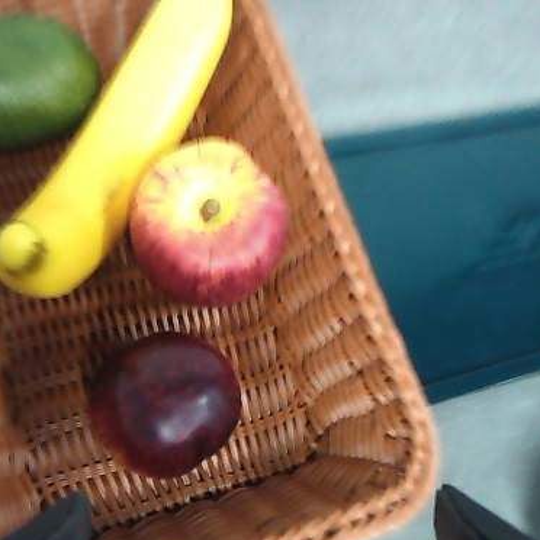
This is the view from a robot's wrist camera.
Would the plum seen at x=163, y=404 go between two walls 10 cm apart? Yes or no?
Yes.
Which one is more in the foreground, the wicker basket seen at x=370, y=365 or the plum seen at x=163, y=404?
When the wicker basket seen at x=370, y=365 and the plum seen at x=163, y=404 are compared by distance to the camera, the closer is the plum.
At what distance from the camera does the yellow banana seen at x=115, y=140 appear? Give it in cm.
The camera is separated from the yellow banana seen at x=115, y=140 by 29.2 cm.
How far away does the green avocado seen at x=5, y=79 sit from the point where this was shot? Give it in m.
The range from the camera to the green avocado seen at x=5, y=79 is 0.289 m.
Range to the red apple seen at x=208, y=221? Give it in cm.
Measured from the camera, the red apple seen at x=208, y=221 is 27.2 cm away.
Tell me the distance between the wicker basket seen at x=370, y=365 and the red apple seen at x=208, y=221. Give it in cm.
The wicker basket seen at x=370, y=365 and the red apple seen at x=208, y=221 are 9.3 cm apart.
